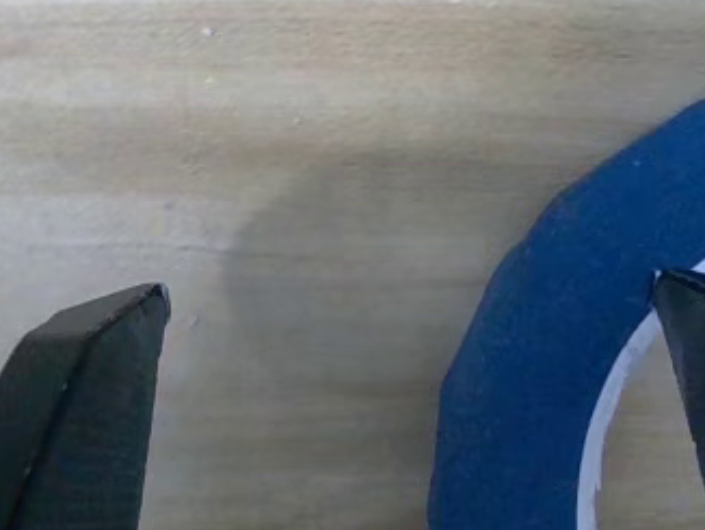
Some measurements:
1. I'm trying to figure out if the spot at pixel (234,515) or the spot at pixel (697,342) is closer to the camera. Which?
the spot at pixel (697,342)
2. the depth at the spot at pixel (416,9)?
around 4.5 inches
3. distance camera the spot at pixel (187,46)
around 4.5 inches
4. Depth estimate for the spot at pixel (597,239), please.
around 4.2 inches
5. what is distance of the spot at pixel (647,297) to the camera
around 4.2 inches
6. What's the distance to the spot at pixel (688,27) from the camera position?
around 4.5 inches
